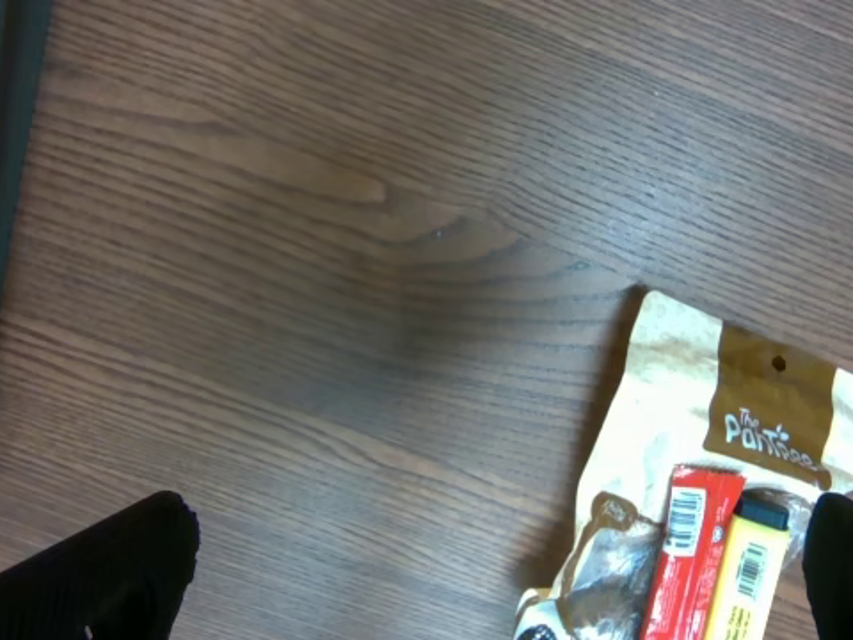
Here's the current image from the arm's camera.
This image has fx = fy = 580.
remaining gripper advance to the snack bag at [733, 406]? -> About 147 mm.
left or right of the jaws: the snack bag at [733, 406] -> Right.
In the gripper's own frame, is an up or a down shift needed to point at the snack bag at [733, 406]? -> Down.
